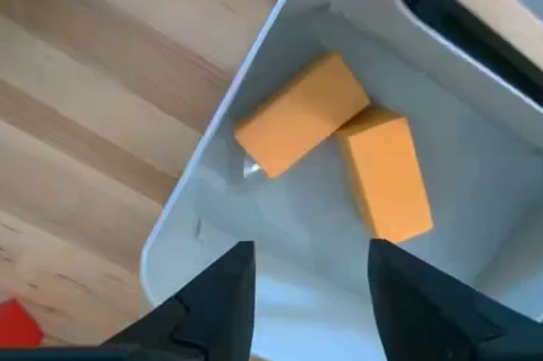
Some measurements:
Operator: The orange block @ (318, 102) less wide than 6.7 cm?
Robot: yep
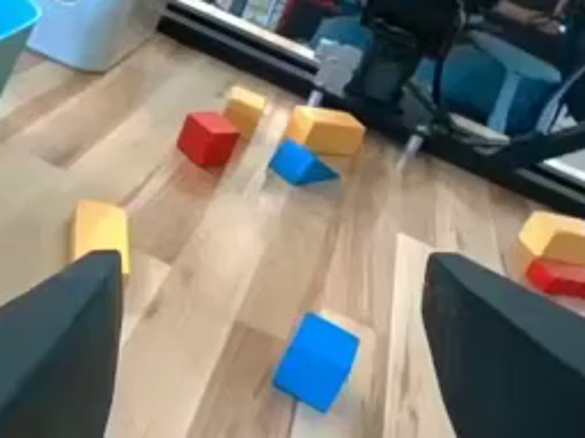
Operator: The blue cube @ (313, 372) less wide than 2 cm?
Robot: nope
